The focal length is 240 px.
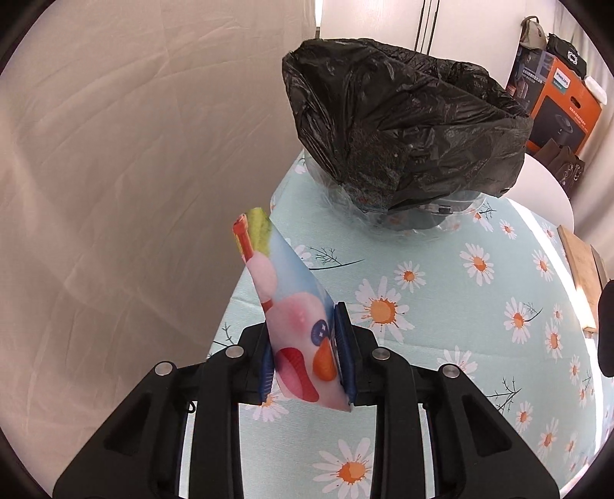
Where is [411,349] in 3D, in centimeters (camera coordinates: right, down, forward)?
(9.7, 9.2, 18.9)

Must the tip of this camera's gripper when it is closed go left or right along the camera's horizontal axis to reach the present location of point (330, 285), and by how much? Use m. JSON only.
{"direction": "right", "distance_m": 0.023}

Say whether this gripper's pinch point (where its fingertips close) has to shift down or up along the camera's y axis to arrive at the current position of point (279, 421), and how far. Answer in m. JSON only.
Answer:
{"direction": "down", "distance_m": 0.103}

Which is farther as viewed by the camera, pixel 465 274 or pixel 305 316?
pixel 465 274

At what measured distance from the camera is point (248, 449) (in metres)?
0.136

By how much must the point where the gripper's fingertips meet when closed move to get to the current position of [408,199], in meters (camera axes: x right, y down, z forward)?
(0.075, -0.072, 0.030)

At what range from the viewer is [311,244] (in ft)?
0.821

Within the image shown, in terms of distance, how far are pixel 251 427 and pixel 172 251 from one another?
352 mm

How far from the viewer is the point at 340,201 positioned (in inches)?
8.76

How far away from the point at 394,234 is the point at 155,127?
0.365 meters

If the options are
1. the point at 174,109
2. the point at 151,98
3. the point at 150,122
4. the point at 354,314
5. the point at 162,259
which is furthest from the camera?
the point at 162,259

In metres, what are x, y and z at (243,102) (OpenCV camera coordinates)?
(-0.153, -0.357, 0.477)

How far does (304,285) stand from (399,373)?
4.6 cm

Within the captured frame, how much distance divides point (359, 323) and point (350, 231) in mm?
105

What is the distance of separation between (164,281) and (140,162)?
0.227m

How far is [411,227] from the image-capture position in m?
0.233

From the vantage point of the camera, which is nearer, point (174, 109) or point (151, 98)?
point (151, 98)

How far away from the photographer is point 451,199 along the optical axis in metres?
0.166

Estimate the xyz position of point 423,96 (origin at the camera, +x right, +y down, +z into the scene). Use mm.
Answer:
(71, -93, 109)

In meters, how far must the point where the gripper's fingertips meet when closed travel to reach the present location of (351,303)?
0.096

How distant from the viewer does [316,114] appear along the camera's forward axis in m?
0.163

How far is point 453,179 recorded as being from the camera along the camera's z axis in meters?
0.138

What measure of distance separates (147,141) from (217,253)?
0.369 meters

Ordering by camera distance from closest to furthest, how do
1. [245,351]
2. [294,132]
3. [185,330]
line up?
[245,351] < [185,330] < [294,132]

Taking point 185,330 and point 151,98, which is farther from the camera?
point 185,330

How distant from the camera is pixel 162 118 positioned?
269mm

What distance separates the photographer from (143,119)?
23.4 cm
